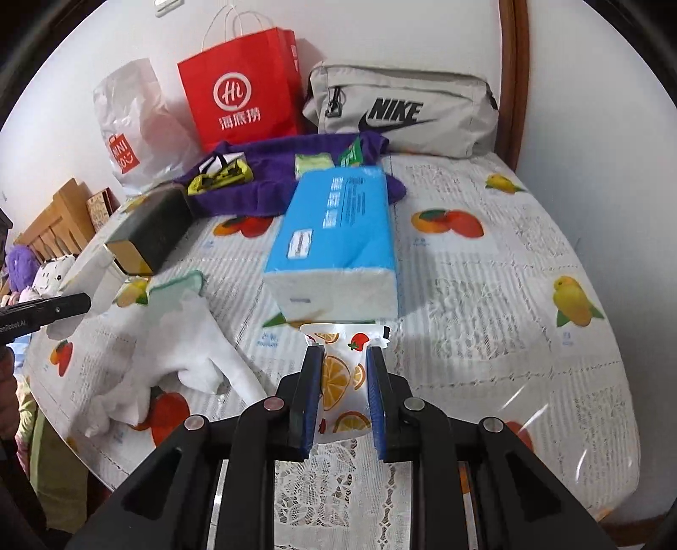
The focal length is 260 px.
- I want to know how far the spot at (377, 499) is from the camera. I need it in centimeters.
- 11.4 cm.
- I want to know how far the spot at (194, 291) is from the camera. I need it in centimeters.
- 22.9 cm.
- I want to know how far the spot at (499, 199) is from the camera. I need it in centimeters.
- 30.2 cm.
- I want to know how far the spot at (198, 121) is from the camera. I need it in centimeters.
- 42.0 cm.
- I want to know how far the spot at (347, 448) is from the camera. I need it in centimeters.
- 13.7 cm.
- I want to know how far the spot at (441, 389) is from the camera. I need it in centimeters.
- 15.5 cm.
